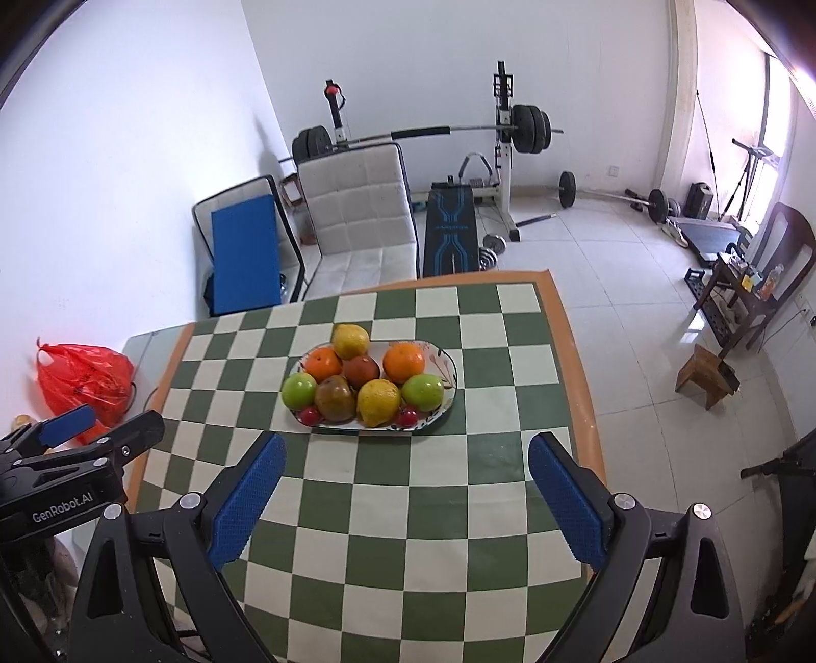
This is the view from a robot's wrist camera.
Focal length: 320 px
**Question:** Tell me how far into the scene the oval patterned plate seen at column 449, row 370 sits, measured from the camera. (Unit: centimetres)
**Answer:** 47.5cm

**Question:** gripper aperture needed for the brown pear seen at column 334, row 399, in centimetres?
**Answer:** 5.7cm

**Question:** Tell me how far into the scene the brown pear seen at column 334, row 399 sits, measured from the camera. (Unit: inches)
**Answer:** 16.8in

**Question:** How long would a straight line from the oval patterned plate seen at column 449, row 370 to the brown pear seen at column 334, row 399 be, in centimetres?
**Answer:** 17.6cm

